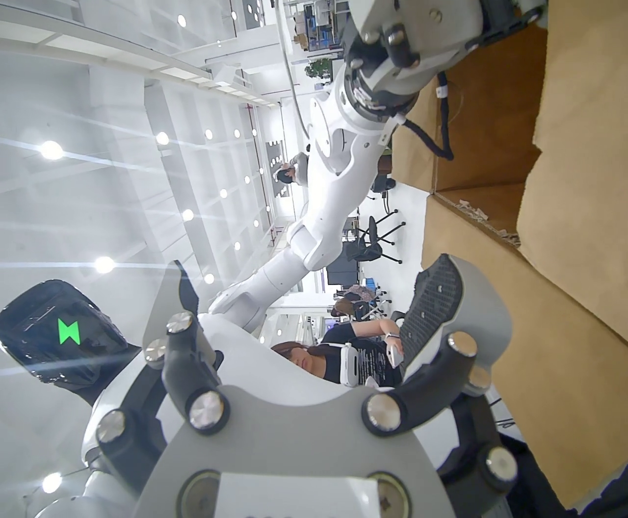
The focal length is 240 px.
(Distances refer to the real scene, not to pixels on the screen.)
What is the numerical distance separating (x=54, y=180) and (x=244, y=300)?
4.12 metres

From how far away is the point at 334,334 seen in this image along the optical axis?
4.041ft

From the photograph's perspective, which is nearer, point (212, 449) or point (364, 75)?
point (212, 449)

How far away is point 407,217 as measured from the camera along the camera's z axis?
2742 mm

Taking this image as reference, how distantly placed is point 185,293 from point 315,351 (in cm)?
111.0

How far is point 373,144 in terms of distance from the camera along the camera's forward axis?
9.85 inches

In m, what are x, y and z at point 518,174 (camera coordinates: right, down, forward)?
(0.314, -0.111, 0.319)

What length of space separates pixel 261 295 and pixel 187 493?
468 mm

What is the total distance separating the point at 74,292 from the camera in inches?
17.52

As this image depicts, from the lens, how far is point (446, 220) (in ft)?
0.87

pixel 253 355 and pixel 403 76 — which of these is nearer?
pixel 403 76

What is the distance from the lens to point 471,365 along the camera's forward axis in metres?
0.07

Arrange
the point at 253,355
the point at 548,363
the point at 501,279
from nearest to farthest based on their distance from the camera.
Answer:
1. the point at 548,363
2. the point at 501,279
3. the point at 253,355

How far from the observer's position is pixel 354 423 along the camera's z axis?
5.5cm

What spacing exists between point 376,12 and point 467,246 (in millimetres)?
206

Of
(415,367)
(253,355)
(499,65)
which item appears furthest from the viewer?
(253,355)

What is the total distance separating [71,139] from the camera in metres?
3.09

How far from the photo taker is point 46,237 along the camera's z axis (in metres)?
2.81

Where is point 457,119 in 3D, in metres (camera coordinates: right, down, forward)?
(0.215, -0.184, 0.313)

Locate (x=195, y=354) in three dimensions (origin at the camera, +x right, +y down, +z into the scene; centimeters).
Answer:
(-3.5, 3.3, 7.4)

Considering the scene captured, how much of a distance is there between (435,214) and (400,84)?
18.2 cm

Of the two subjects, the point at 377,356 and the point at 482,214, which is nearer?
the point at 482,214

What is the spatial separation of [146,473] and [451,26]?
239mm
